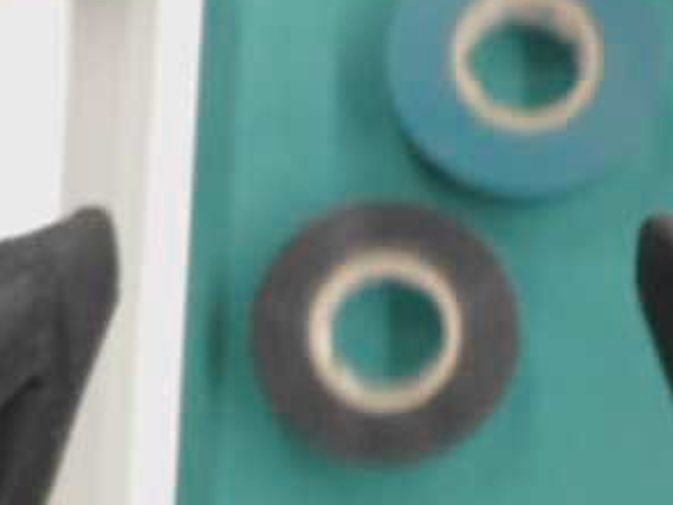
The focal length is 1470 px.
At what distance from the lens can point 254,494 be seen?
14.94 inches

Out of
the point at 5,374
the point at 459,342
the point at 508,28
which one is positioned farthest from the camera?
the point at 508,28

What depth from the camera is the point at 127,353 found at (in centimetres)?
37.7

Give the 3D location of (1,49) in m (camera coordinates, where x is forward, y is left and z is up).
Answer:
(0.406, 0.093, 0.056)

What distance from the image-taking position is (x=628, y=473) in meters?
0.378

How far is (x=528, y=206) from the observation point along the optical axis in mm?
389

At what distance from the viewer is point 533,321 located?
0.384m

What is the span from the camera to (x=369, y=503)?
379 millimetres

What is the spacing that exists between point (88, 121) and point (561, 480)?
15.9 centimetres

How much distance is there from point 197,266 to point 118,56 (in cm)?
6.5

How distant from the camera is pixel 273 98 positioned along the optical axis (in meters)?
0.395

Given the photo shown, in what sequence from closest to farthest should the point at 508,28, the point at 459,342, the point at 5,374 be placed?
the point at 5,374
the point at 459,342
the point at 508,28

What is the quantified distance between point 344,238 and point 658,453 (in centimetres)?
9.8

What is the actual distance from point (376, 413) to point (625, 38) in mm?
116

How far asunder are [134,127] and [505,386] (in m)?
0.119

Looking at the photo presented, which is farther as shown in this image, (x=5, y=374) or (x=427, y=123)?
(x=427, y=123)

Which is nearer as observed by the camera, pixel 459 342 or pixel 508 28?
pixel 459 342

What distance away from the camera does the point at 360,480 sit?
0.379 meters

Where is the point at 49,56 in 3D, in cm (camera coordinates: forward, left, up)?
(40.6, 8.0, 5.4)

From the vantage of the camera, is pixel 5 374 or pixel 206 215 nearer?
pixel 5 374

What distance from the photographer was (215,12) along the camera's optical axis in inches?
15.73

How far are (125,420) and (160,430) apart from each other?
0.020 meters

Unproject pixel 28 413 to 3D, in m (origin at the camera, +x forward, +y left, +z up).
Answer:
(0.138, 0.029, -0.015)
